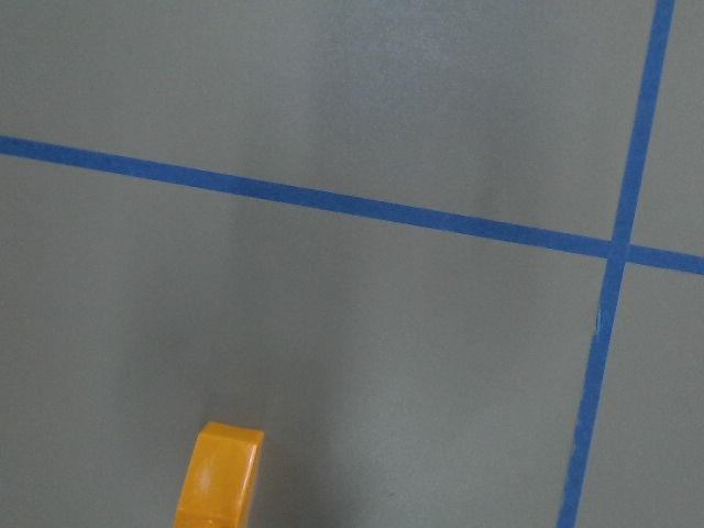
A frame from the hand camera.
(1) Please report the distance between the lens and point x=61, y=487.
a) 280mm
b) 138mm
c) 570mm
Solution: a
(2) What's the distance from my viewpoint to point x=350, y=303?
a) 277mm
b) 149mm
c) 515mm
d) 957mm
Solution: a
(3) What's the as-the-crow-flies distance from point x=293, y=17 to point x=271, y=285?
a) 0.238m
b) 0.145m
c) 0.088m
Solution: b
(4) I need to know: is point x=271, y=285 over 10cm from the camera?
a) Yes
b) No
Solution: a
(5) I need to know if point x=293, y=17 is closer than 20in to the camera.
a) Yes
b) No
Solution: a
